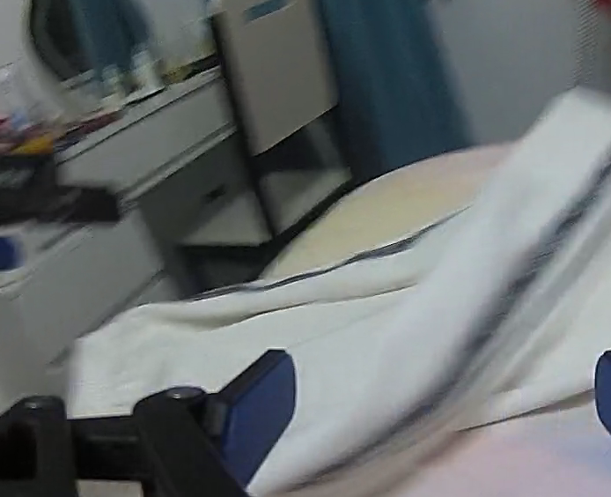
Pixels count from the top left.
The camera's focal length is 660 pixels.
is point (x=290, y=127) behind point (x=399, y=131) depth-wise
No

Tell me the distance between point (x=71, y=234) and point (x=399, y=131).
Roughly 1.08 m.

Estimate the camera's range to point (x=252, y=133).
The depth is 1.41 m.

How much distance separates the camera from point (x=3, y=70)?
It's roughly 1.32 m from the lens.

Given point (x=487, y=46) and point (x=71, y=234), return the one farther from the camera.
Point (x=487, y=46), it's more distant.

Let me know whether point (x=161, y=233) is farther from the camera than 4 m.
No

